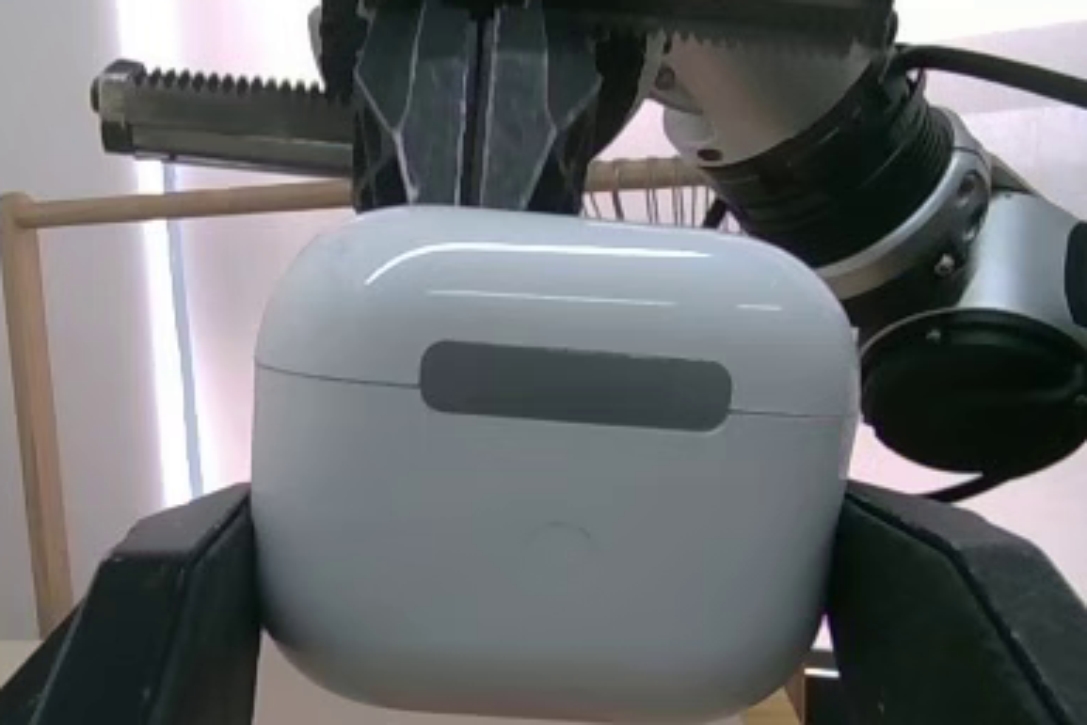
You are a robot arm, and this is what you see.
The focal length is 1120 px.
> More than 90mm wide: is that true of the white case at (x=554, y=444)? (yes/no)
no
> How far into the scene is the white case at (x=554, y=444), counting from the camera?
approx. 87mm
